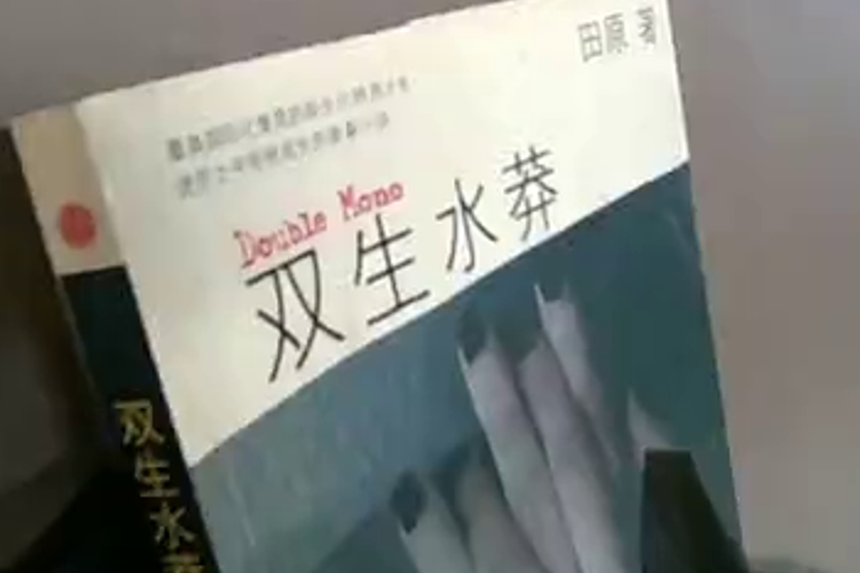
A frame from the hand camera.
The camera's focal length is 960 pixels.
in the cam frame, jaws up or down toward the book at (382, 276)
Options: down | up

up

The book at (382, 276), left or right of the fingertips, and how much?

left: 0.5 cm

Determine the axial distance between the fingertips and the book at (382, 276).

0.9 cm

